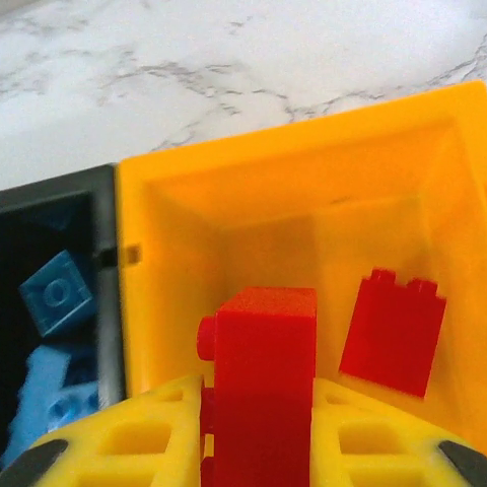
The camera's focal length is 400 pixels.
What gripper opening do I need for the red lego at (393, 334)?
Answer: Approximately 31 mm.
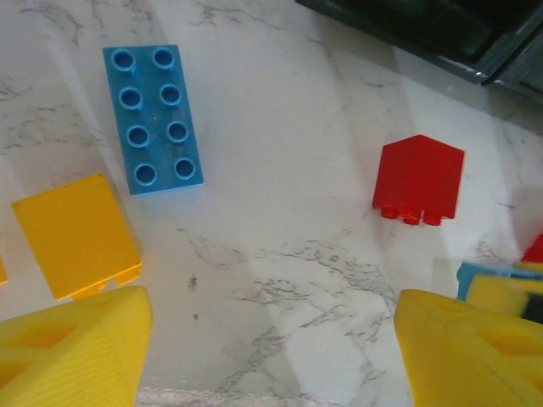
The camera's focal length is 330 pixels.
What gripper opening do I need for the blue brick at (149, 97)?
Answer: Approximately 31 mm.
